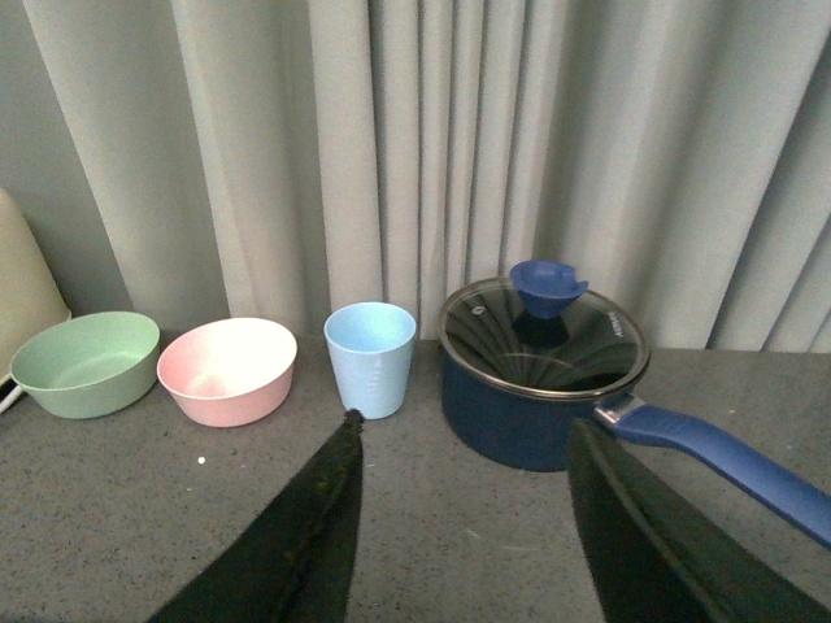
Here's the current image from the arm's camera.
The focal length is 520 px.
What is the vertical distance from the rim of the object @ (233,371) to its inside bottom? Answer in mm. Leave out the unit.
43

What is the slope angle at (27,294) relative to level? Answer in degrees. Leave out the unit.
86

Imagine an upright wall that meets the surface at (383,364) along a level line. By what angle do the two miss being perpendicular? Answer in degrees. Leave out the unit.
78

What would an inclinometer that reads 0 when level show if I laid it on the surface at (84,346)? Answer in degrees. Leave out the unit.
66

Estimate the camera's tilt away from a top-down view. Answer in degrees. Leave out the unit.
60

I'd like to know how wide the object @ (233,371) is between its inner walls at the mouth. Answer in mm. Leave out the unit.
127

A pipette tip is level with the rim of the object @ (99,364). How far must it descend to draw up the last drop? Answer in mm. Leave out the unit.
44

